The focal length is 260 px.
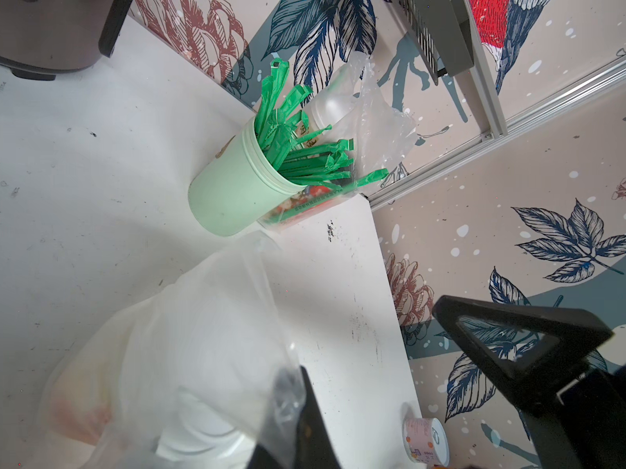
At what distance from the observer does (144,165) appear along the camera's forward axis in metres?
0.342

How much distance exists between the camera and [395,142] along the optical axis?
1.160 feet

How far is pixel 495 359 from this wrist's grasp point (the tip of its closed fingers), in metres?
0.140

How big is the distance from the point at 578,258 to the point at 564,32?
45.9cm

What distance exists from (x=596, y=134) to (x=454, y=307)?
80.6 centimetres

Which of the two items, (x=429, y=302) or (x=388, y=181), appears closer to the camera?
(x=429, y=302)

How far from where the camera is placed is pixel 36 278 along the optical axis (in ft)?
0.719

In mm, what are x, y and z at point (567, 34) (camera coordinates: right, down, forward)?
(551, -409, 620)

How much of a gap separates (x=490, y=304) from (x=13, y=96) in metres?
0.465

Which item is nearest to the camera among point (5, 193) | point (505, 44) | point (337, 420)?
point (5, 193)

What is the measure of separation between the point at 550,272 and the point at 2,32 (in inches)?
37.41

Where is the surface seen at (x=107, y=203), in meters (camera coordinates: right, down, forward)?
(-0.243, -0.035, 0.288)

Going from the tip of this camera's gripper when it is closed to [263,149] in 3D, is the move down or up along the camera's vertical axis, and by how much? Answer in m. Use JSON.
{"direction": "up", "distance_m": 0.142}

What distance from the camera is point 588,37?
630 millimetres

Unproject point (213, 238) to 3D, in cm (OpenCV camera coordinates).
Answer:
(-15.2, 0.5, 38.9)

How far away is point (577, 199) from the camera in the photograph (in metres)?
0.652

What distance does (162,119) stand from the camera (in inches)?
15.48

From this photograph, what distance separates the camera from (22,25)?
0.211 meters

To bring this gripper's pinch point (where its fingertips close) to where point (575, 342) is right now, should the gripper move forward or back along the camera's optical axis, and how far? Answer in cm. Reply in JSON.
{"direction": "forward", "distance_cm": 5.7}

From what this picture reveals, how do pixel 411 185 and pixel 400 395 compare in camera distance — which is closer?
pixel 400 395

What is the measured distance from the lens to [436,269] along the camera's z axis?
818 millimetres

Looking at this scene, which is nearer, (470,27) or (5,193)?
(5,193)

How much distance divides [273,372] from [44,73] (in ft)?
1.265

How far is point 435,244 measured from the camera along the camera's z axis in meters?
0.839

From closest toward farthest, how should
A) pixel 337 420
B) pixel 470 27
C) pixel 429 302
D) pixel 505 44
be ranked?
pixel 337 420 → pixel 470 27 → pixel 505 44 → pixel 429 302

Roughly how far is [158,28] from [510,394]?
0.686 m

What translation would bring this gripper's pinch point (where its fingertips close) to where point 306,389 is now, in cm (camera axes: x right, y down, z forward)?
(0.7, -0.4, -1.4)
